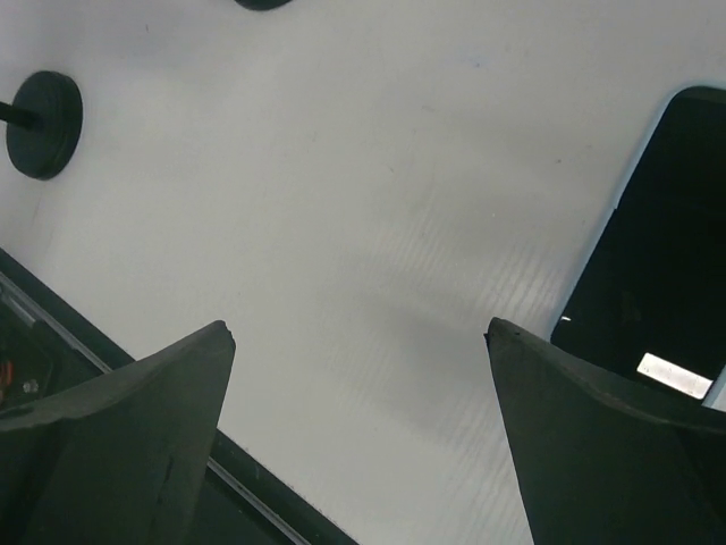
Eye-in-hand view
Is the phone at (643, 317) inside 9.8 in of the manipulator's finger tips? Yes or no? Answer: yes
